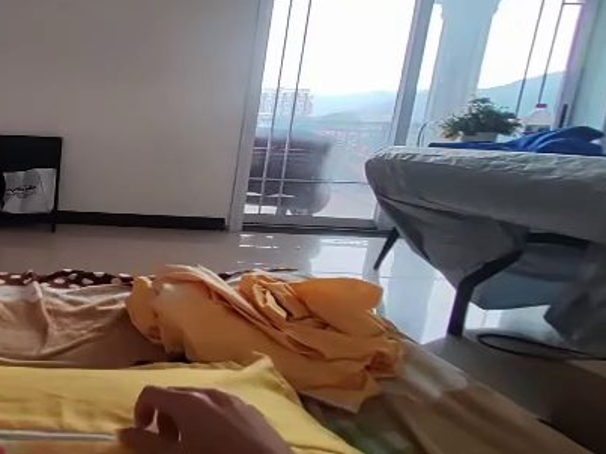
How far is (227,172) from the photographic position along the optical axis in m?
2.90

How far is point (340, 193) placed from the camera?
4.12 m

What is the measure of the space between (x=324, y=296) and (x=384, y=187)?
1.17 meters

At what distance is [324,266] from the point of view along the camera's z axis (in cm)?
382.9

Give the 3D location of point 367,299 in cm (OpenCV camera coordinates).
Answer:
(8.1, 14.4, 89.3)

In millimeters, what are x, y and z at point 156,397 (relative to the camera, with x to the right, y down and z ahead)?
(-99, 164, 354)

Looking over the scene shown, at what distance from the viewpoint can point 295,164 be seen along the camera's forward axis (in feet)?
11.70

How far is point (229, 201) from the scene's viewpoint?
3034 mm

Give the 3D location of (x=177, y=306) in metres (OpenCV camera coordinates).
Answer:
(-0.175, 0.166, 0.741)

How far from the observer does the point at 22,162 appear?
2.22 m

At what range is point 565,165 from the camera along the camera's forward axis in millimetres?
1449

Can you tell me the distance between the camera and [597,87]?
14.202 ft

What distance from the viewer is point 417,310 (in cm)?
889.3

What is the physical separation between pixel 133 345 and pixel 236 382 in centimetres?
29.1
